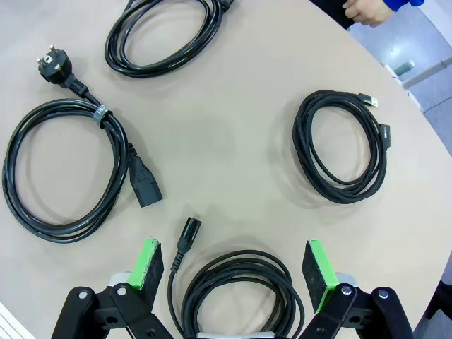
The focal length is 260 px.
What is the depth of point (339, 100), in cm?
28.8
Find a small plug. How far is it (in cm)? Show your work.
Position in the image: (143, 183)
Edges: (129, 149), (152, 203)
Span in the image = √((152 − 129)² + (203 − 149)²) = 59 px
Real span ≈ 5.6 cm
Distance = focal length × real span / span in the image = 260 × 5.6 / 59 = 24.7 cm
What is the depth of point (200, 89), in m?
0.27
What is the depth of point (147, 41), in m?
0.27
